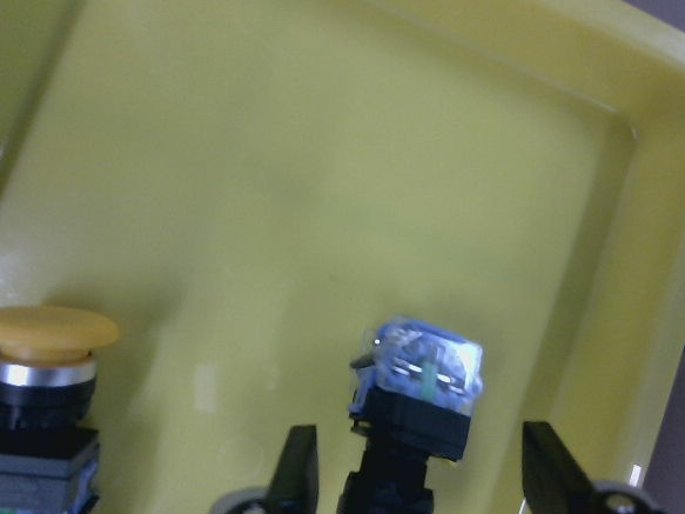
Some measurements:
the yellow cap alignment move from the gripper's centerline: left 4 inches / up 1 inch
